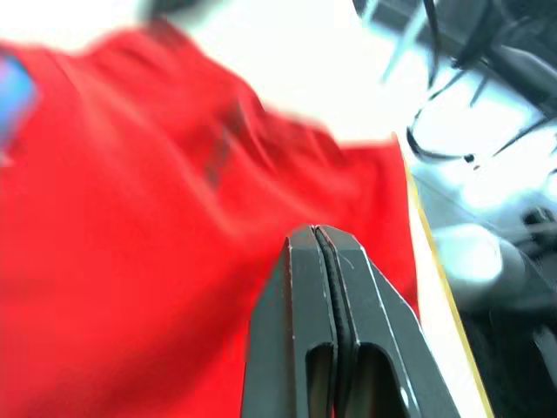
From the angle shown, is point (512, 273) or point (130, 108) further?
point (512, 273)

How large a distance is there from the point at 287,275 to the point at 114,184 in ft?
0.345

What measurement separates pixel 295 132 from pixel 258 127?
0.021m

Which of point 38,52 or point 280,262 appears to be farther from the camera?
point 38,52

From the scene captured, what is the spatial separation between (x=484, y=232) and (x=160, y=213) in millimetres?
411

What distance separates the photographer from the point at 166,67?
0.693 ft

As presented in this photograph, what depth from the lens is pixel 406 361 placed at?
0.054 meters

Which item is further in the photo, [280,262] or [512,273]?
[512,273]

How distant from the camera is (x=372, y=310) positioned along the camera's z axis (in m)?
0.061

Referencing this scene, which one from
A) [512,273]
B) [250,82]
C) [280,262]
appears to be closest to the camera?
[280,262]

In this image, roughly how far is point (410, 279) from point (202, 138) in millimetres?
126

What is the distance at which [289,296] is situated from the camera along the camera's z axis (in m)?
0.064

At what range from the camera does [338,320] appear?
0.060 meters

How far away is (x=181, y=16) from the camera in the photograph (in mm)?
272

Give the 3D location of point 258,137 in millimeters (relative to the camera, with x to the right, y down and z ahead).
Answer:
(-11, -39, 190)

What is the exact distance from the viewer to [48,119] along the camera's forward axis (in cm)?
16.0

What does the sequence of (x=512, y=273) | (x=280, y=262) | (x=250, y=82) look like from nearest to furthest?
(x=280, y=262) < (x=250, y=82) < (x=512, y=273)

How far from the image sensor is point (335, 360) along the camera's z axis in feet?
0.188

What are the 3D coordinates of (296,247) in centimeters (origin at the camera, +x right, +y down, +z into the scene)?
(0.4, 0.9, 7.5)

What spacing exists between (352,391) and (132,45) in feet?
0.746

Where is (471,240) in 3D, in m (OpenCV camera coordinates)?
(0.235, 0.041, 0.414)

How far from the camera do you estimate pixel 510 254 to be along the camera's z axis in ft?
1.246

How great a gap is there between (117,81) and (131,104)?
2.3cm
